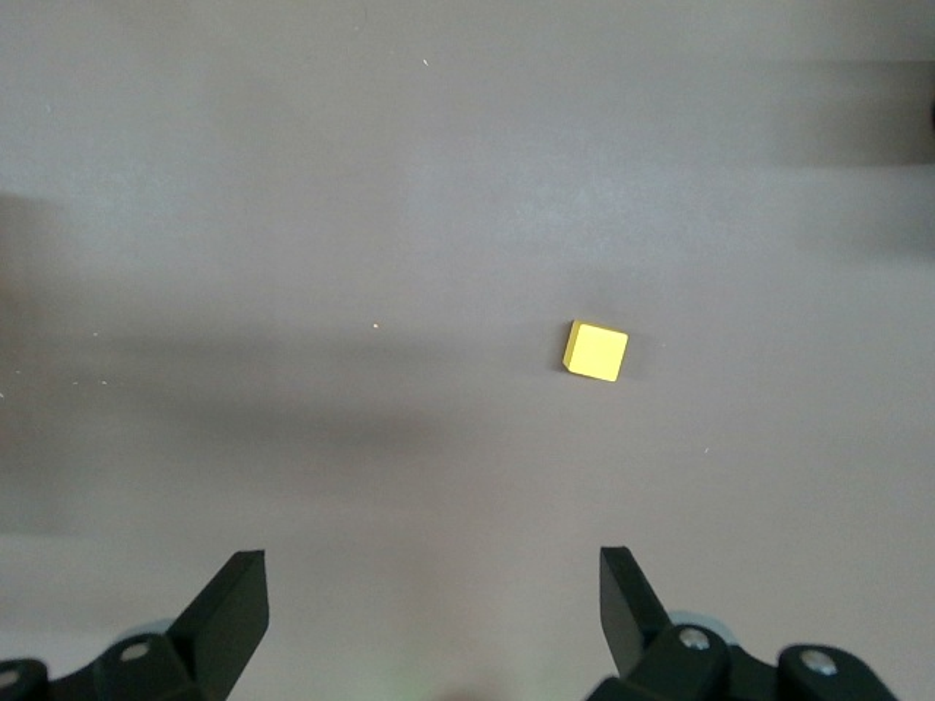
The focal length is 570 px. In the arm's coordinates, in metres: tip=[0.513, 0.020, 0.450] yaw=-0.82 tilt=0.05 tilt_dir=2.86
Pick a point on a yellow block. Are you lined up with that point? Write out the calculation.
Yellow block: at (595, 349)
Where the gripper would land: (476, 347)
Gap right in the picture ≈ 0.119 m
Gap up in the picture ≈ 0.003 m
Picture right, in the arm's axes = (cos(yaw), sin(yaw)) = (cos(-0.82), sin(-0.82)) = (0.682, -0.731)
Picture up, in the arm's axes = (-sin(yaw), cos(yaw)) = (0.731, 0.682)
Move = gap right × picture right + gap up × picture up = 0.119 × (0.682, -0.731) + 0.003 × (0.731, 0.682) = (0.083, -0.085) m
Goal = tip + move = (0.513, 0.020) + (0.083, -0.085) = (0.596, -0.065) m
Distance to move = √(0.083² + (-0.085)²) = 0.119 m
Lined up (within 0.02 m)? 0.119 ≥ 0.02, so no
